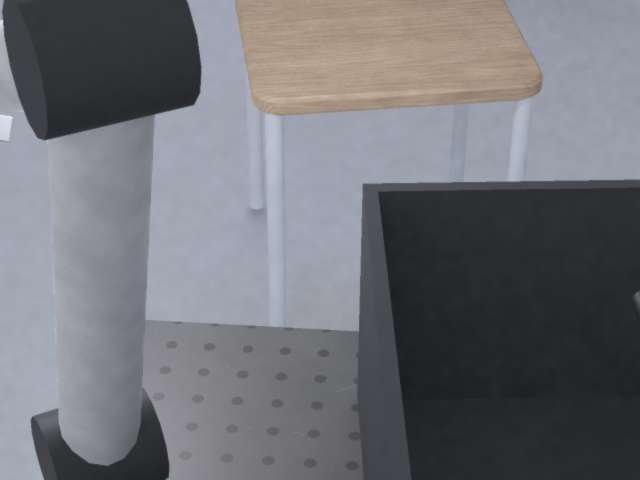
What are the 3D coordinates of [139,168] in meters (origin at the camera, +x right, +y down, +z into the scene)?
(-0.097, -0.038, 0.738)

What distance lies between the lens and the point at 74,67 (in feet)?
2.15

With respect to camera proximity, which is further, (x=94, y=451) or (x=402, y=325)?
(x=402, y=325)

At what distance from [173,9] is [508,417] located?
0.61m

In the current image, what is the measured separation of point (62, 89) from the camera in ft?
2.15

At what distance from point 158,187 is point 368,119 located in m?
0.48

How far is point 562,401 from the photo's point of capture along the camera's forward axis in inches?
46.63

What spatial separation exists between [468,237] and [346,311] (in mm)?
1262

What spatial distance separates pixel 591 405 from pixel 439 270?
0.20 m

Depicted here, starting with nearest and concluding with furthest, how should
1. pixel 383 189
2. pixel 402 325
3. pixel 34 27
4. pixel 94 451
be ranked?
pixel 34 27
pixel 94 451
pixel 383 189
pixel 402 325

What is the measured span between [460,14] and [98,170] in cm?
157.4

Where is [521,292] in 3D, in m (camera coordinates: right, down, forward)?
(0.164, 0.043, 1.119)

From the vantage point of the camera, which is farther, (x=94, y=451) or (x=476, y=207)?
(x=476, y=207)

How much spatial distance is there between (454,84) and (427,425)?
3.176 ft

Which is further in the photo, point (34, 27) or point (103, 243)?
point (103, 243)

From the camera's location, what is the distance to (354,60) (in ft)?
6.89

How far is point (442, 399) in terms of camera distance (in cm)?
118.6

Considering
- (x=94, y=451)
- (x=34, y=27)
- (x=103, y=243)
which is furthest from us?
(x=94, y=451)

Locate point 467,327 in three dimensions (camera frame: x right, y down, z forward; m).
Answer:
(0.122, 0.072, 1.140)

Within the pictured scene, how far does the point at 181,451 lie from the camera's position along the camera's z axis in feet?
3.74

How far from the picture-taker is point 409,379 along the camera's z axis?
117.2cm

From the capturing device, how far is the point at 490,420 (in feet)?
3.82

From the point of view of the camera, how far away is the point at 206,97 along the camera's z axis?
291.6 centimetres
